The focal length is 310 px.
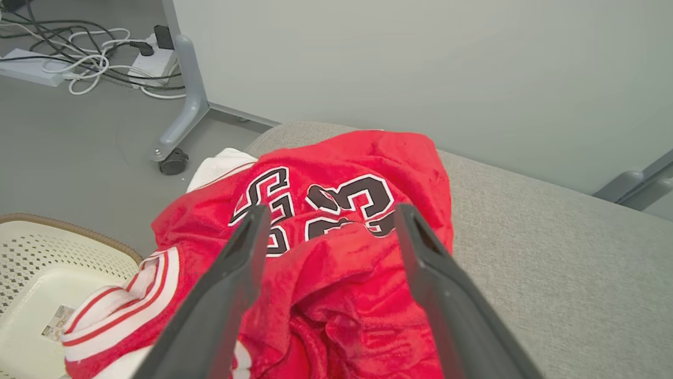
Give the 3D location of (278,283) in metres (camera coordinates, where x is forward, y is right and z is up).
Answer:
(0.170, -0.031, -0.050)

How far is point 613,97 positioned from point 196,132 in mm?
848

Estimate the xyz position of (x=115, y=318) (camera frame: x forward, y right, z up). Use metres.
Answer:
(0.214, -0.149, -0.087)

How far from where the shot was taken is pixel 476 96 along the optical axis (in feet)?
1.767

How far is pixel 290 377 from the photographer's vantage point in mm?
176

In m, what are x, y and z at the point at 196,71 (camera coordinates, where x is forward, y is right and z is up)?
(0.675, -0.309, 0.258)

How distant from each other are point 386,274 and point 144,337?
161mm

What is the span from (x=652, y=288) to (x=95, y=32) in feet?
4.639

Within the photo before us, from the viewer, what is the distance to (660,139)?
50.5 cm

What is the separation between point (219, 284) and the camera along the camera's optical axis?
0.076m

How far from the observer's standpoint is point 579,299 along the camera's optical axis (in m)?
0.267

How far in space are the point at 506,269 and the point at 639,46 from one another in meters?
0.408

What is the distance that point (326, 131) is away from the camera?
37.9 centimetres

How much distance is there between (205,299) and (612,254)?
38.0cm

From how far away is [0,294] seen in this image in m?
0.509

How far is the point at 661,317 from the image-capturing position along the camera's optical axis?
266 mm

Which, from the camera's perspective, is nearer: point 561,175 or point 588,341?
point 588,341

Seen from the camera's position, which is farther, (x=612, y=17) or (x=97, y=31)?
(x=97, y=31)

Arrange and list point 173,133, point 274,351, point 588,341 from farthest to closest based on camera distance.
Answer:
1. point 173,133
2. point 588,341
3. point 274,351

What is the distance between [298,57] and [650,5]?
1.712 feet

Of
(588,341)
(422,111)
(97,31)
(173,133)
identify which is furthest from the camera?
(97,31)

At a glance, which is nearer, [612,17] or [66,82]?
[612,17]

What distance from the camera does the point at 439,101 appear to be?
1.861 ft
